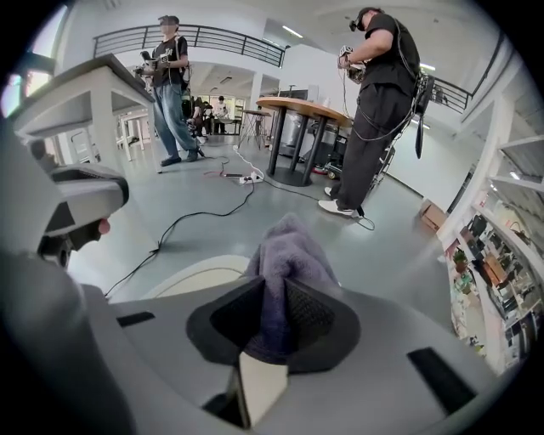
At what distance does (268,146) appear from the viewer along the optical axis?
105.08 inches

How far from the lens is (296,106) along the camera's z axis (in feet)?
2.75

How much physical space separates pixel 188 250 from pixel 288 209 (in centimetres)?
69.0

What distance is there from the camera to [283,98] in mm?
725

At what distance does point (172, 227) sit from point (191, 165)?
3.610 feet

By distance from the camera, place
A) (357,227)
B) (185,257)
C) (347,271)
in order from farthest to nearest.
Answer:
(357,227), (347,271), (185,257)

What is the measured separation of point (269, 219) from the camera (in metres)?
0.81

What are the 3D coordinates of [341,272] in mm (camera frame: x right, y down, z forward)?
(350, 300, 581)

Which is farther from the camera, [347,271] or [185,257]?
[347,271]

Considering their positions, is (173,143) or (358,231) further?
(173,143)

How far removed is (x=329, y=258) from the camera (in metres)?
0.64

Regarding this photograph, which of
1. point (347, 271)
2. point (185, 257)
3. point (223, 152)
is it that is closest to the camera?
point (185, 257)

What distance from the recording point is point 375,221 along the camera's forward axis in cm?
103.6

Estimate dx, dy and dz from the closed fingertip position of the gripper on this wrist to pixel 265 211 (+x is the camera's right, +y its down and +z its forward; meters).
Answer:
(-0.042, -0.066, 0.764)

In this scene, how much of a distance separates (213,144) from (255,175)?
2.14 m

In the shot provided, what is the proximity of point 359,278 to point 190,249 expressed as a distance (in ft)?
2.82

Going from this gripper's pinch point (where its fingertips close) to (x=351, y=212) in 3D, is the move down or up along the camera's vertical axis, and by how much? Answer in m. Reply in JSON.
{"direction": "up", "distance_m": 0.061}

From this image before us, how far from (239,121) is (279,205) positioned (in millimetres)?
4686

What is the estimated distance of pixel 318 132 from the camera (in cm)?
104.3

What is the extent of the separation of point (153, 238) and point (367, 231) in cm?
143.9

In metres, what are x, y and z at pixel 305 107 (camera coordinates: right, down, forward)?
(0.245, -0.798, 0.788)

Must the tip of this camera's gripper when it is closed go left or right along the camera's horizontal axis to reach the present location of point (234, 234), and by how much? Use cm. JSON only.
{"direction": "left", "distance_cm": 20.0}

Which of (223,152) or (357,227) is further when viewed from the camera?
(223,152)

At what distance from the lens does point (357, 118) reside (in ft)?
1.90

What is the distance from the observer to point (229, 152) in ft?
6.61

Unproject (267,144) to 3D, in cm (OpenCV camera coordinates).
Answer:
(-13.5, -170.2, 290.7)

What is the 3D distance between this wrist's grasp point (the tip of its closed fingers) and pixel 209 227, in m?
0.67
